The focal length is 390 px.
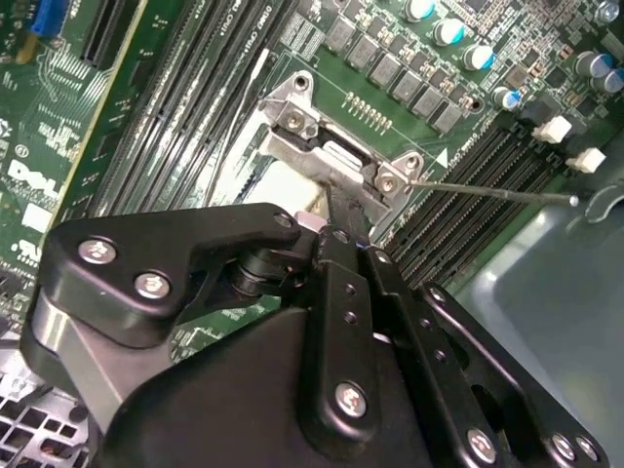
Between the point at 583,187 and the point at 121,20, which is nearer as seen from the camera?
the point at 121,20

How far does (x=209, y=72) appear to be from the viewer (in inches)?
5.78

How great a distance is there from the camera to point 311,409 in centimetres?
6.1

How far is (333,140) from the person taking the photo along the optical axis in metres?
0.157

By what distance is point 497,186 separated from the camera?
6.58 inches

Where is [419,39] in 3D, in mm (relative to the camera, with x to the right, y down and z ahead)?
(41, -72, 143)

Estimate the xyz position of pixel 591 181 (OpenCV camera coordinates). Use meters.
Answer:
(0.119, -0.021, 0.161)

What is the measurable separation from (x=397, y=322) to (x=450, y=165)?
95 millimetres

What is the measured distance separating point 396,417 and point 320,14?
0.437ft

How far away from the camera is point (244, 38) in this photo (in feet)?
0.464

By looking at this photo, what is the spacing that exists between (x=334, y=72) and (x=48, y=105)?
11.5 cm

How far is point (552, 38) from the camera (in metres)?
0.143

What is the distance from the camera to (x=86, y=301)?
0.212 feet

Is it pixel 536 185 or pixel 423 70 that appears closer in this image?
pixel 423 70

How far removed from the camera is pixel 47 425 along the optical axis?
0.237m

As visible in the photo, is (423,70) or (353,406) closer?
(353,406)

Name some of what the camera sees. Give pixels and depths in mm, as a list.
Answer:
- cpu (278, 188): 161 mm

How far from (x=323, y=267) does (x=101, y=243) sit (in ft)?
0.168
